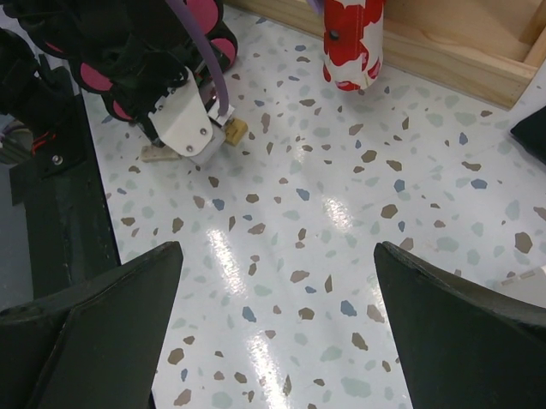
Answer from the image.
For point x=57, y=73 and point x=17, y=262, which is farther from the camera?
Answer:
point x=57, y=73
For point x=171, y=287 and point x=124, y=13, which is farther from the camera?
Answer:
point x=124, y=13
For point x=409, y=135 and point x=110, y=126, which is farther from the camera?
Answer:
point x=110, y=126
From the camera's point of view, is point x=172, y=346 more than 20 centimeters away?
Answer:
Yes
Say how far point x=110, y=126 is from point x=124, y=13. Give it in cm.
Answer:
31.9
